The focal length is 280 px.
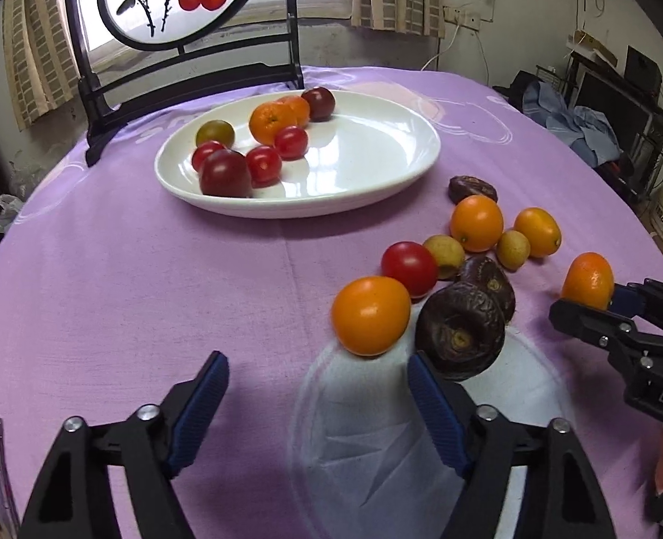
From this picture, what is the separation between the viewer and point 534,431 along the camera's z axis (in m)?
0.063

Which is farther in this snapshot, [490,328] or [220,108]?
[220,108]

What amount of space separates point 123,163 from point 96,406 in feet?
0.963

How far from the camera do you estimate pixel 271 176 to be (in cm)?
20.3

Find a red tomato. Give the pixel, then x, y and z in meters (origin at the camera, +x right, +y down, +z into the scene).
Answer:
(410, 269), at (0.040, 0.000, 0.140)

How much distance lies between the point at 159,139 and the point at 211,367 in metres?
0.345

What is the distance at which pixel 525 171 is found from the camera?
0.255 metres

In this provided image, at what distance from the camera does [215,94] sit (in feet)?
1.297

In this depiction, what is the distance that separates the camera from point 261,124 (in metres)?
0.230

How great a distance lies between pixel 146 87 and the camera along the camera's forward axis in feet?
2.362

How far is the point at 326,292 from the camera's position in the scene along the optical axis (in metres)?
0.157

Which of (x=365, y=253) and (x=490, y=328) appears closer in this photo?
(x=490, y=328)

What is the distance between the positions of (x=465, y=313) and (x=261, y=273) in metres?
0.114

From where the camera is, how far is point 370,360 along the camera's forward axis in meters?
0.133

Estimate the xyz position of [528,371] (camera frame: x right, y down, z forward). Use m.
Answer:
(0.113, 0.056, 0.125)

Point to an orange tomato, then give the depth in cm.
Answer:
[371,315], 11.8 cm

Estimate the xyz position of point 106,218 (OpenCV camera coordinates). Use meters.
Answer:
(-0.210, -0.052, 0.202)

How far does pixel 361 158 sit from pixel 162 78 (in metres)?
0.997
